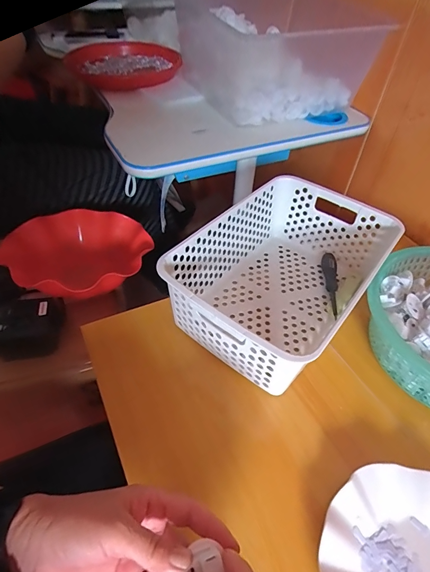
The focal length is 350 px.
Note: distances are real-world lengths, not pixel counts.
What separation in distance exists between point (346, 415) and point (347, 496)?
94 millimetres

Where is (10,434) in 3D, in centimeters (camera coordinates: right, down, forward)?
(-30.1, 22.0, 51.5)

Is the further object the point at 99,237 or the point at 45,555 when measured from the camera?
the point at 99,237

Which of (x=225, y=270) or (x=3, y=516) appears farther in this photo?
(x=225, y=270)

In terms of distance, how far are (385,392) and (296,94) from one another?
1.667 ft

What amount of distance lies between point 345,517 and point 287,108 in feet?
2.012

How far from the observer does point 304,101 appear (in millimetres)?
630

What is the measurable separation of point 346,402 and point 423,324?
0.435ft

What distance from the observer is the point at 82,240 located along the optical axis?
0.621m

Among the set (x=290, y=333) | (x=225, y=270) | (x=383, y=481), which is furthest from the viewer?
(x=225, y=270)

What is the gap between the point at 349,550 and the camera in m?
0.314

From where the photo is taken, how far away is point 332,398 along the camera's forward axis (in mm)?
419

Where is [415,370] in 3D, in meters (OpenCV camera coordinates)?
(0.227, 0.096, 0.395)

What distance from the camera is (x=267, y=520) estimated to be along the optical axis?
0.352 meters

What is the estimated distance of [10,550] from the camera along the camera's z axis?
23.3 cm

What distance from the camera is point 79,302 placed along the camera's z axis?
23.32 inches

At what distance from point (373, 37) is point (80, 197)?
1.947ft

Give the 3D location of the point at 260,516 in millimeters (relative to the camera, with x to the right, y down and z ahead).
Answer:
(47, 235, 355)

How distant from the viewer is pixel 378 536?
328 mm

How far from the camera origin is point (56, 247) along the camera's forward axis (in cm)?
61.8

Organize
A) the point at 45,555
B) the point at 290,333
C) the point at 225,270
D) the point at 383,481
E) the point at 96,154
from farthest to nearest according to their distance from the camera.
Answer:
the point at 96,154, the point at 225,270, the point at 290,333, the point at 383,481, the point at 45,555

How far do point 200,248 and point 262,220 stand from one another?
172 millimetres

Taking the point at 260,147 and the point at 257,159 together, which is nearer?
the point at 260,147
